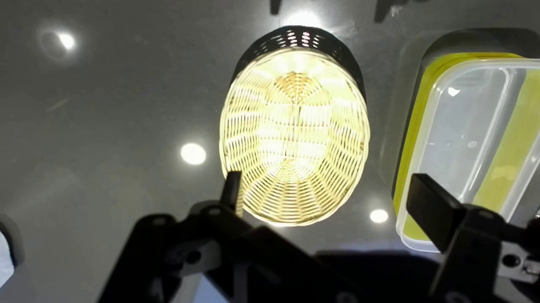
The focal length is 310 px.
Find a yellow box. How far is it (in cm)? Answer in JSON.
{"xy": [468, 147], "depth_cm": 37.2}
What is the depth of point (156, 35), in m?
0.350
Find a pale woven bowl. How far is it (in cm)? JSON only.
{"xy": [291, 138], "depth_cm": 39.6}
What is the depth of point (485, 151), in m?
0.367
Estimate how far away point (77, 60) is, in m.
0.377
